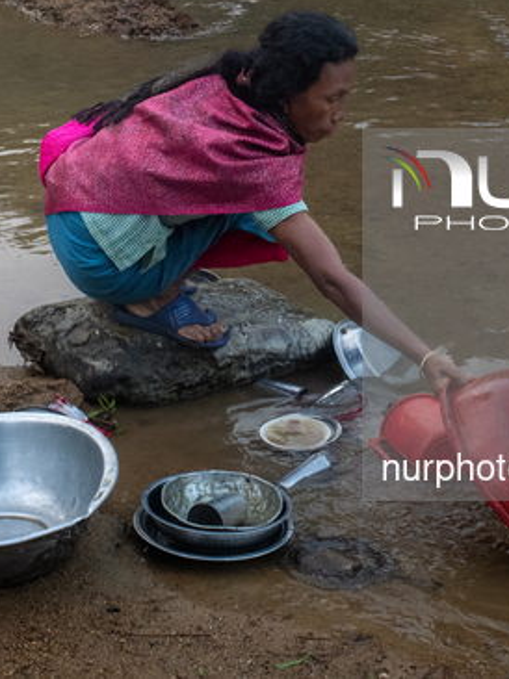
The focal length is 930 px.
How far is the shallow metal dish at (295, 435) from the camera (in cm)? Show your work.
Opposite edges: (258, 434), (341, 431)
True size ≈ 30.6 cm
Size in pixels = √((341 − 258)² + (434 − 431)²) = 83 px
Distance = focal length × true size ÷ size in pixels = 930 × 30.6 ÷ 83 = 342.9 cm
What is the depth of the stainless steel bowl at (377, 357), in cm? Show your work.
Opposite edges: (334, 326), (394, 365)
True size ≈ 29.6 cm
Size in pixels = √((394 − 334)² + (365 − 326)²) = 72 px
Distance = focal length × true size ÷ size in pixels = 930 × 29.6 ÷ 72 = 382.3 cm
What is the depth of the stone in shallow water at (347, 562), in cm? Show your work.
Opposite edges: (286, 562), (391, 562)
True size ≈ 30.5 cm
Size in pixels = 391 − 286 = 105 px
Distance = focal length × true size ÷ size in pixels = 930 × 30.5 ÷ 105 = 270.1 cm
